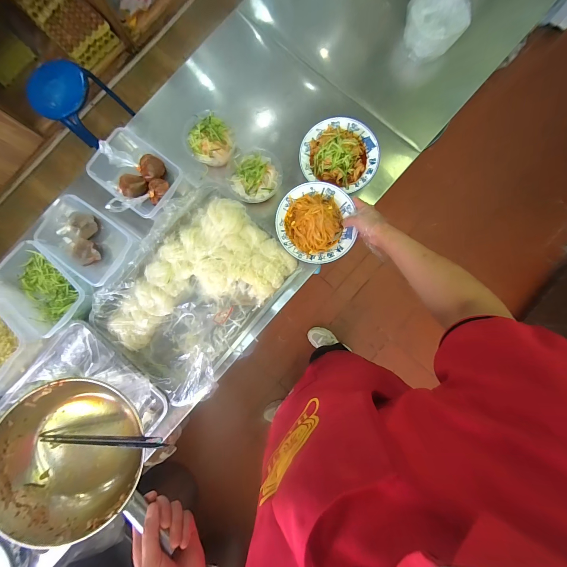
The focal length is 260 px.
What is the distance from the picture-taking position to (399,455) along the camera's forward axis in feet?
0.721

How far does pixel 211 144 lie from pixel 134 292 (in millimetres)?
422

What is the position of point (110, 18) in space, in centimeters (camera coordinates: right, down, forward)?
(-95.2, -146.2, 144.1)

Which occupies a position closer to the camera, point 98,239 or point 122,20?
point 98,239

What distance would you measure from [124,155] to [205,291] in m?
0.403

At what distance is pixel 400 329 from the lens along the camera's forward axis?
1.342 meters

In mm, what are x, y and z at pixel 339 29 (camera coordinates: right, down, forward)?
(253, -1147, 1180)

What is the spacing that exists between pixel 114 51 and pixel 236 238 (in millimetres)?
1711

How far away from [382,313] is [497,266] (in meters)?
0.916

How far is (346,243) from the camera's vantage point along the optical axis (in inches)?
25.04

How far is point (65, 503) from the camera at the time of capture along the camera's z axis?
1.248 ft

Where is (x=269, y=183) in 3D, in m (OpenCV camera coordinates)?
(-0.035, -0.254, 0.663)

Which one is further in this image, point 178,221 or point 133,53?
point 133,53

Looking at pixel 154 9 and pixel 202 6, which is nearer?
pixel 154 9

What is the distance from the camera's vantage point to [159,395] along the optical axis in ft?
2.060

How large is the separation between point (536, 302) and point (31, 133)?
2747mm

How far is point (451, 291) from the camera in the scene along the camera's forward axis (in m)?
0.421

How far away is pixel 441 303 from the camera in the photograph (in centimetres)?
43.4

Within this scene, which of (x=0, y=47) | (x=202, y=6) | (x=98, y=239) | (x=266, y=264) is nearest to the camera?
(x=266, y=264)

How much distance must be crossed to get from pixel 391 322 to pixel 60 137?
216.5 cm

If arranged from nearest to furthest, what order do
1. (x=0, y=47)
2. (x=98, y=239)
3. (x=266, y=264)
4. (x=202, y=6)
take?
(x=266, y=264)
(x=98, y=239)
(x=0, y=47)
(x=202, y=6)

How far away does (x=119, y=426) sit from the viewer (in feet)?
1.484

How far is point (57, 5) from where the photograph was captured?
1411mm
